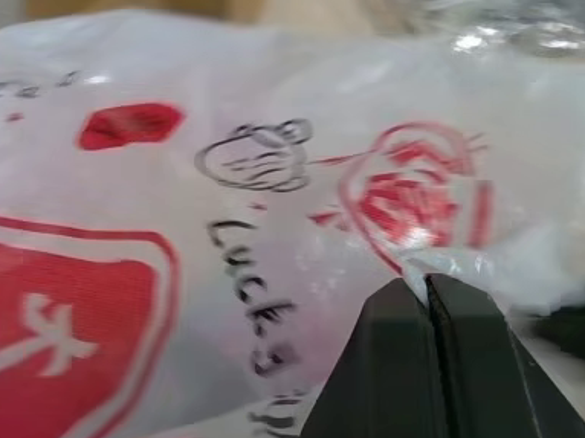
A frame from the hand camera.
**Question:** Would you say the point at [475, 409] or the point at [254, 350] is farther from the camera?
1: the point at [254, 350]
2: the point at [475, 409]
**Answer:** 1: the point at [254, 350]

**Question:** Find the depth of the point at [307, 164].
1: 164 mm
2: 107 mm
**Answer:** 1: 164 mm

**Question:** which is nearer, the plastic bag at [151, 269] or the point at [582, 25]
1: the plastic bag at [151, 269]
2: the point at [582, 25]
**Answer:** 1: the plastic bag at [151, 269]

